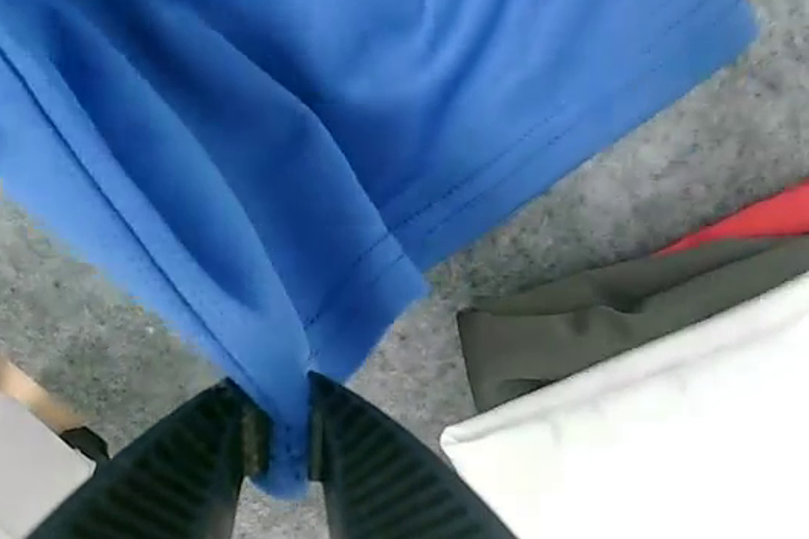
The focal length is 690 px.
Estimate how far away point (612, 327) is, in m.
0.21
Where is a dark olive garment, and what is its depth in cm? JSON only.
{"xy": [565, 329], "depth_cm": 21.5}
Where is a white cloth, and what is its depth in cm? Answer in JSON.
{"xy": [657, 519], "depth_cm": 20.9}
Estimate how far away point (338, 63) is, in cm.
18.6
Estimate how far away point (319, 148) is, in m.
0.18
